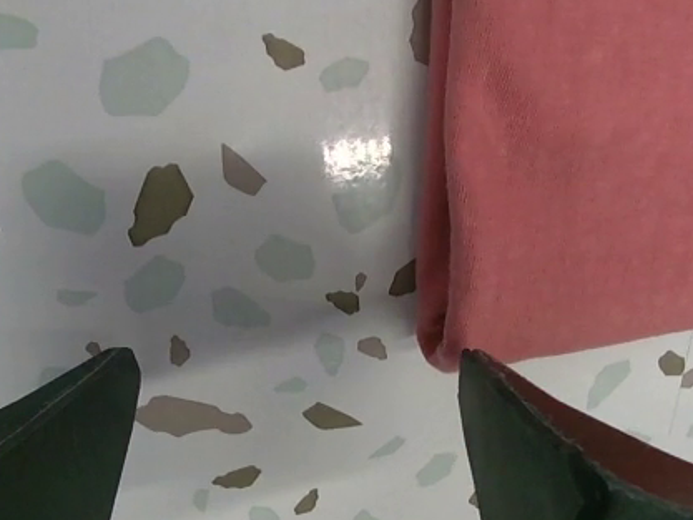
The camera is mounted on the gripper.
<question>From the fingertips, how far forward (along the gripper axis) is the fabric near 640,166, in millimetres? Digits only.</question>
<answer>54</answer>
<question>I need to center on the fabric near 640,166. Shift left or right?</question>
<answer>right</answer>
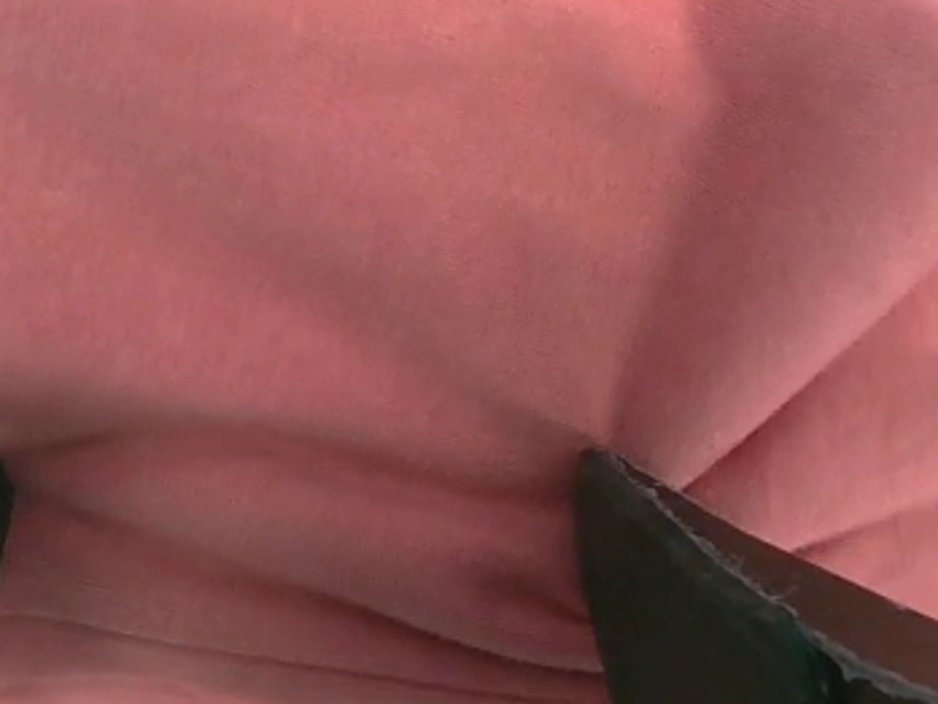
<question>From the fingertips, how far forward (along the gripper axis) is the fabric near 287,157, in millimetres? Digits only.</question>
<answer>22</answer>
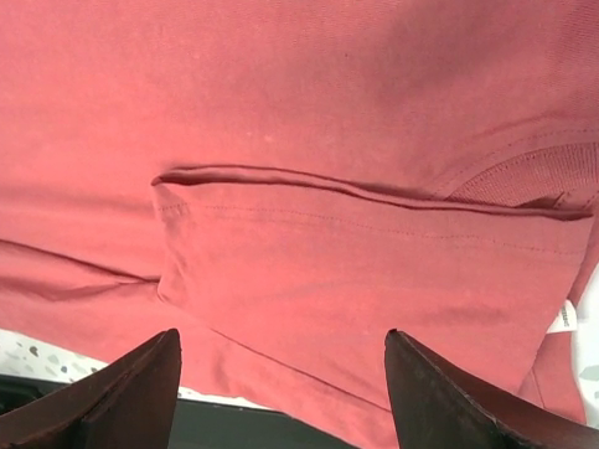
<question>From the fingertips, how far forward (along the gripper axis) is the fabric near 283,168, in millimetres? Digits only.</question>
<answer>100</answer>
